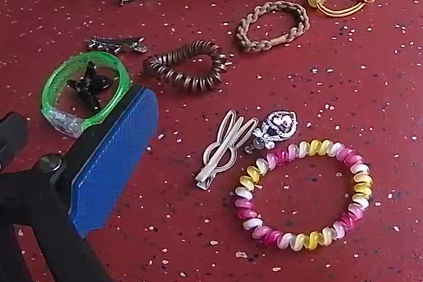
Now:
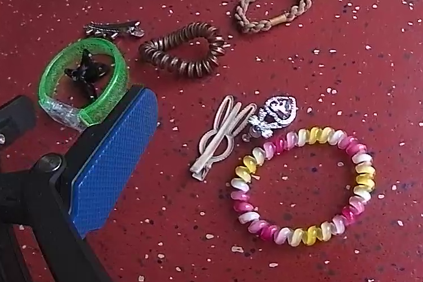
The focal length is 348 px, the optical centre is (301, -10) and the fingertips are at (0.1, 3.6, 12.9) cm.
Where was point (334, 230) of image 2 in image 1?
[335, 235]
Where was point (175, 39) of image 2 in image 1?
[178, 55]
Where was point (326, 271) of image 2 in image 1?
[327, 274]
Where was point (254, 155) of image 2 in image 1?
[258, 165]
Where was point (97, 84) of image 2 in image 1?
[100, 96]
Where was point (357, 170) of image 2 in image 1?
[355, 179]
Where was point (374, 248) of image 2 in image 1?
[372, 252]
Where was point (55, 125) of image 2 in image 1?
[57, 134]
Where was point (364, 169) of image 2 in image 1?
[361, 178]
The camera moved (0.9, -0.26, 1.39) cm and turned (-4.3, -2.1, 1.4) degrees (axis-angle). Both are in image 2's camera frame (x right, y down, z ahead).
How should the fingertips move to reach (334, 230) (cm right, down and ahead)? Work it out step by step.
Same point in image 1: (335, 235)
Lens distortion: too large to triangulate
Depth by eye ~ 13.1 cm
Right of the camera ~ 1.5 cm
Down from the camera ~ 11.1 cm
Offset = (right, down, depth) - fingertips = (1.5, 11.1, 13.1) - (0.1, 3.6, 12.9) = (1.4, 7.5, 0.2) cm
Between the fingers? no
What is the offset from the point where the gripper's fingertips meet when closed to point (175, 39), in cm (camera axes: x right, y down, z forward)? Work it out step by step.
Same point in image 1: (178, 55)
Lens distortion: small
Without the rotation = (178, 55) rotated by (4.3, 2.1, -1.4) degrees = (195, 30)
Disparity in x = 195 - 175 = 20 px
Pixels from centre = 195 - 301 = -106 px
Depth = (focal length * move right - pixels from centre * move ahead) / disparity = (348 * 0.9 - (-106) * 1.39) / 20 = (313.2 - (-147.34)) / 20 = 460.54 / 20 = 23.0 cm
Right of the camera ~ -8.8 cm
Down from the camera ~ 3.4 cm
Offset = (right, down, depth) - fingertips = (-8.8, 3.4, 23.0) - (0.1, 3.6, 12.9) = (-8.9, -0.2, 10.1) cm
Between the fingers? no
